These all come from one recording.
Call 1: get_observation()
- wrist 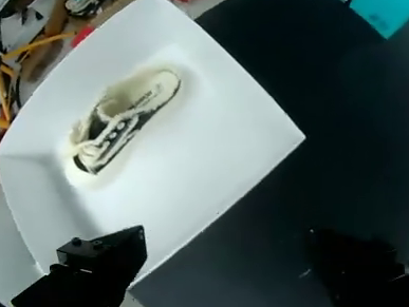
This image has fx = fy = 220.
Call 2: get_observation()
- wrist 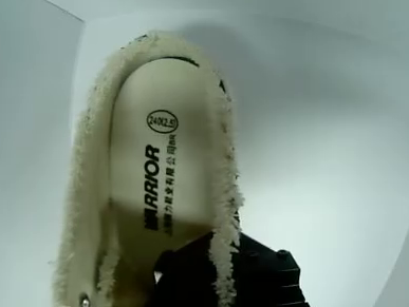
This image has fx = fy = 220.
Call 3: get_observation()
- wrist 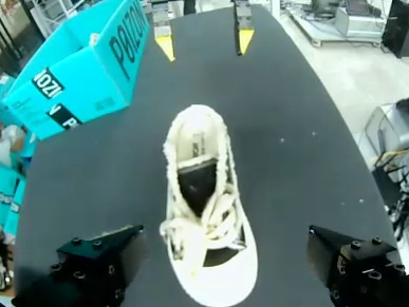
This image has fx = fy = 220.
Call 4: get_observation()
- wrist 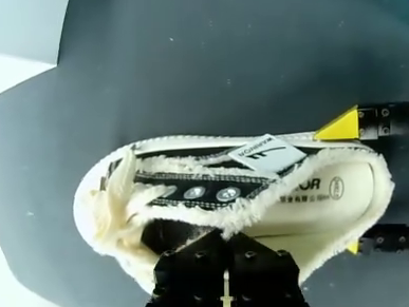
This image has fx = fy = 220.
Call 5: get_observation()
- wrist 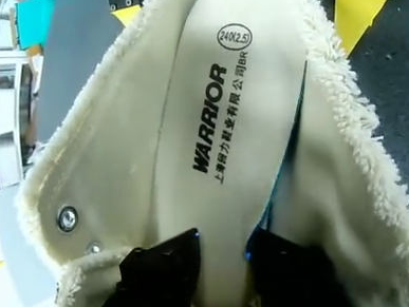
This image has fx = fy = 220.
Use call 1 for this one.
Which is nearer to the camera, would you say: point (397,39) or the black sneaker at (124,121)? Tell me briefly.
The black sneaker at (124,121), by the look of it.
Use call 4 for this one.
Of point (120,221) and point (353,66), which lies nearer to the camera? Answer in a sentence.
That would be point (120,221).
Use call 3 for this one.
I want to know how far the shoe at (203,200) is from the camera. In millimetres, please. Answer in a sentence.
It's 214 mm away.
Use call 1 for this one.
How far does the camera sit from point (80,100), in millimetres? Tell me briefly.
Looks like 353 mm.
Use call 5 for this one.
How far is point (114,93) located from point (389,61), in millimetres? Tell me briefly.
Roughly 117 mm in a straight line.
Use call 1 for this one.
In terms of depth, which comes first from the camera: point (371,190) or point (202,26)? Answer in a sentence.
That's point (371,190).
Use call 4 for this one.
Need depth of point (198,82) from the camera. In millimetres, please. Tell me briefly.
180 mm.
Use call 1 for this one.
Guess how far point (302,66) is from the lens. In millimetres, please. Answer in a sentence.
That's 364 mm.
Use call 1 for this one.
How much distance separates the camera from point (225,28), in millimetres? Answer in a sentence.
Its depth is about 388 mm.
